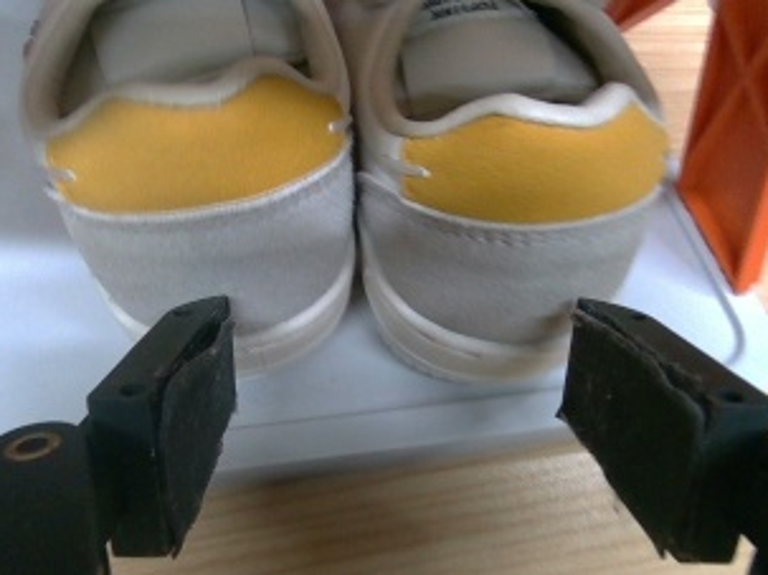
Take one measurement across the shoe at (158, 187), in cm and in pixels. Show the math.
True size ≈ 5.3 cm
Edges: (49, 187), (353, 187)
Apparent size = 353 - 49 = 304 px
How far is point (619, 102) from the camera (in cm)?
8.3
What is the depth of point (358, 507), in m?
0.13
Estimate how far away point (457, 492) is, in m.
0.13
